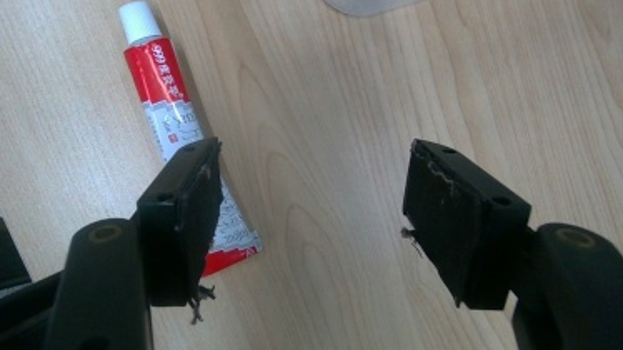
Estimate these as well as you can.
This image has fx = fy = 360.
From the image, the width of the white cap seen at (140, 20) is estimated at 1.3 cm.
